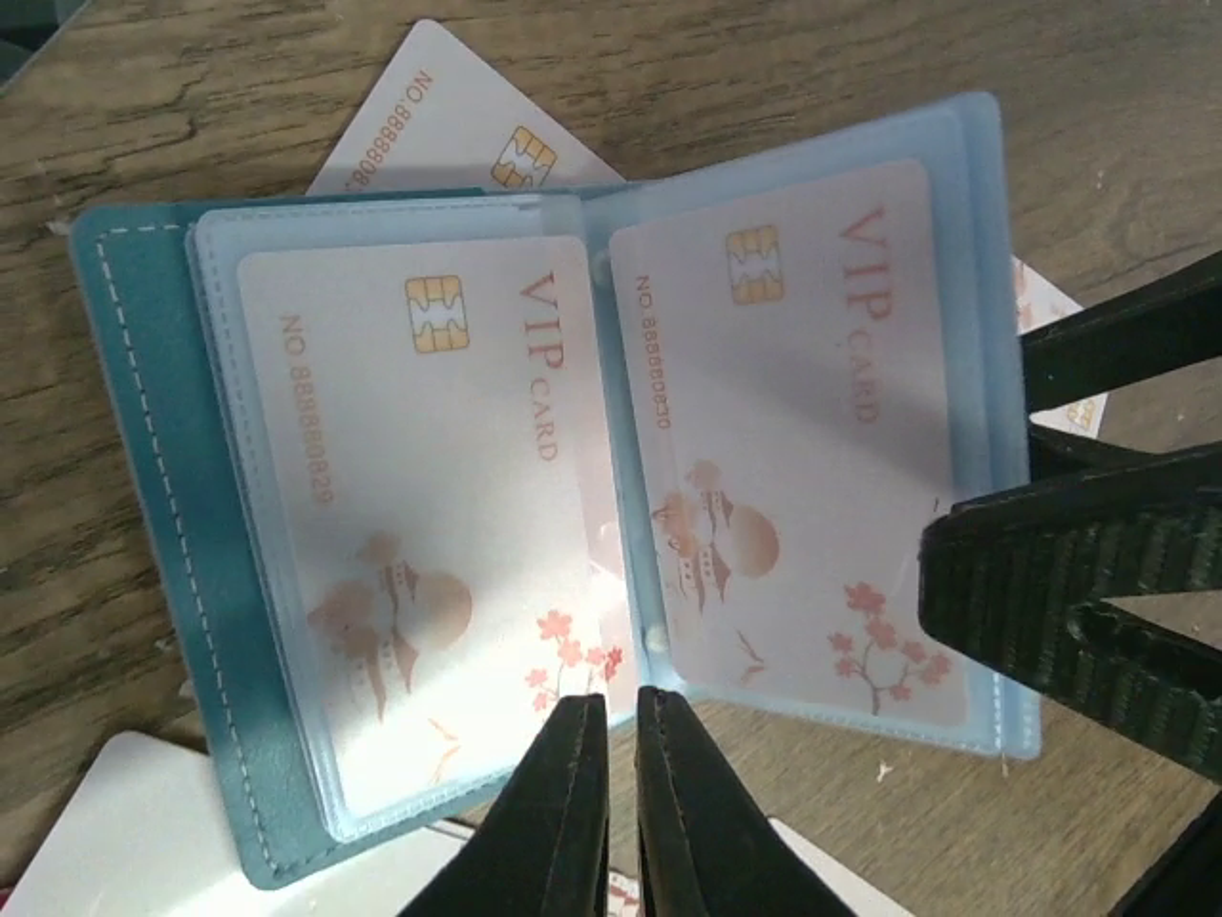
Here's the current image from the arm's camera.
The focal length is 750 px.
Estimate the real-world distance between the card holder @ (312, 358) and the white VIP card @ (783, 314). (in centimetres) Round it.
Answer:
Looks like 7 cm.
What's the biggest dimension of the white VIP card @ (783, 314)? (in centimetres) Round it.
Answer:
I make the white VIP card @ (783, 314) about 8 cm.
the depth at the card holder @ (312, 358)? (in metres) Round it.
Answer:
That's 0.11 m.
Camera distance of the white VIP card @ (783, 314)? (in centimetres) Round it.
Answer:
It's roughly 12 cm from the lens.
